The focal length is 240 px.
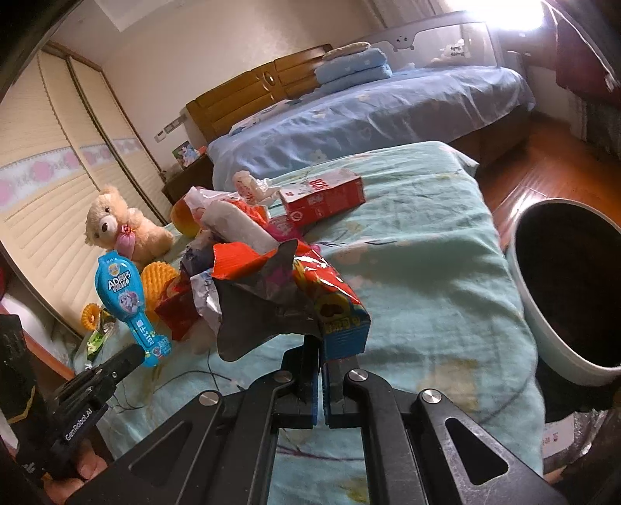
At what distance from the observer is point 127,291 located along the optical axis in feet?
0.54

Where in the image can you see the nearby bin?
(543, 329)

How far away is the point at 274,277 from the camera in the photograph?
0.281ft

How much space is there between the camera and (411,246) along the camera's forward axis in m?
0.16

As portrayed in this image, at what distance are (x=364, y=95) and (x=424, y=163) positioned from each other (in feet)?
1.42

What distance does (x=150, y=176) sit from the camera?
1511 millimetres

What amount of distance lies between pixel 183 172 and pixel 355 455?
6.938ft

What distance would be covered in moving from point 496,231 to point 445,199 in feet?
0.19

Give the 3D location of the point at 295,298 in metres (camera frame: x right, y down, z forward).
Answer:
(-0.007, 0.011, 0.085)

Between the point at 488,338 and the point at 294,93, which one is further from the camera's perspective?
the point at 294,93

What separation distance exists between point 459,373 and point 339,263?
0.12 meters

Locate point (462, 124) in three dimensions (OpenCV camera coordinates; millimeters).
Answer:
(487, -477, 582)

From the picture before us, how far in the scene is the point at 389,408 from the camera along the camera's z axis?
6.3cm

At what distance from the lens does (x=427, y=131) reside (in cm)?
55.1

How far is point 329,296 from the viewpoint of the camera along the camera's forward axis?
0.08 m

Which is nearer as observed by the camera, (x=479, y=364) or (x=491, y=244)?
(x=479, y=364)

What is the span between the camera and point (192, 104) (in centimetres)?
157.5

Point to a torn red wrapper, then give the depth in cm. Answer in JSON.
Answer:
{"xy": [295, 287], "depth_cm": 8.3}

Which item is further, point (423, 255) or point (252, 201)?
point (252, 201)
